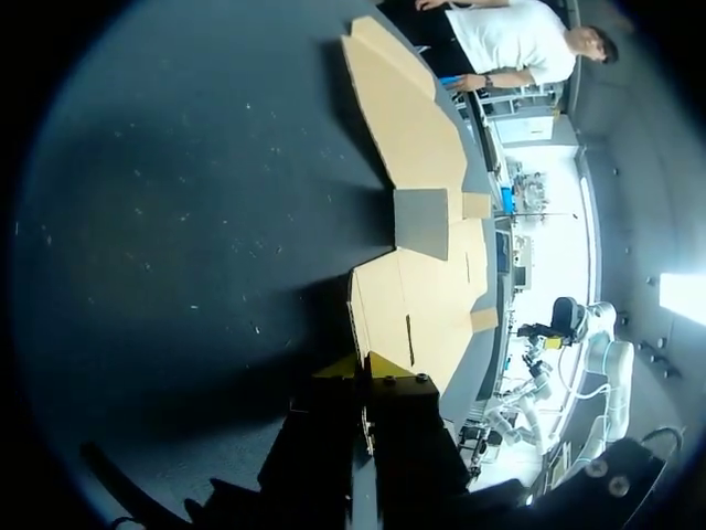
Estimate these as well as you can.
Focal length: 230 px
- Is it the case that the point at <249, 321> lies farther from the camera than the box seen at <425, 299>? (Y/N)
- N.
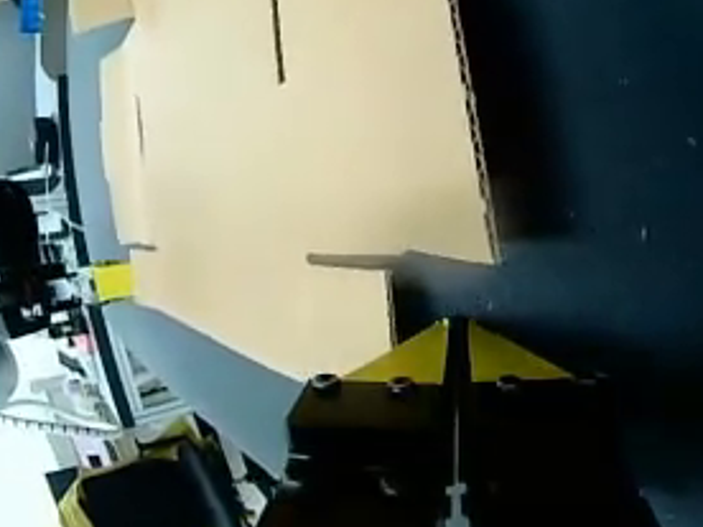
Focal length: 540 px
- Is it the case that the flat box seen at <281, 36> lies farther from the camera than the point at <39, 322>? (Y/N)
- N.
